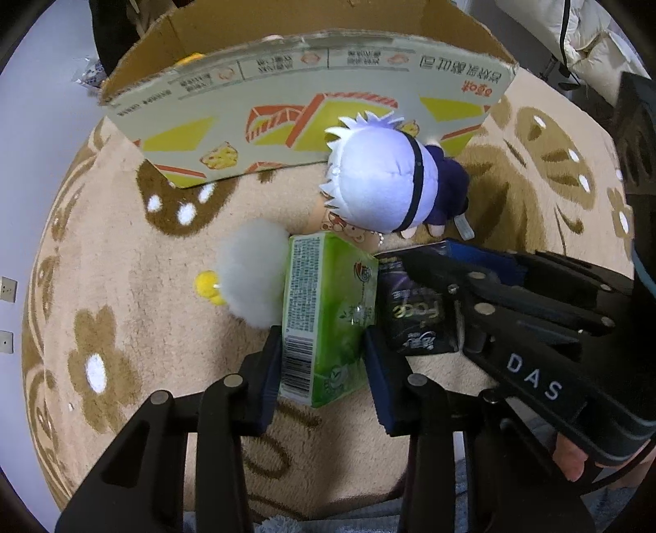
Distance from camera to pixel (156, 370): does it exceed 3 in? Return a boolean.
True
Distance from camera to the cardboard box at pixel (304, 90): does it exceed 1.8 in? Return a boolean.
True
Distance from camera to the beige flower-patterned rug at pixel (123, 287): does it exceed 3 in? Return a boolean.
True
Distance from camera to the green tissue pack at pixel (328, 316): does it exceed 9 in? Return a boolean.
False
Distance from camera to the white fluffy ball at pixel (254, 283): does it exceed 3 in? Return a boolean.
True
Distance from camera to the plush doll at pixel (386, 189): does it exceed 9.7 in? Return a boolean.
False
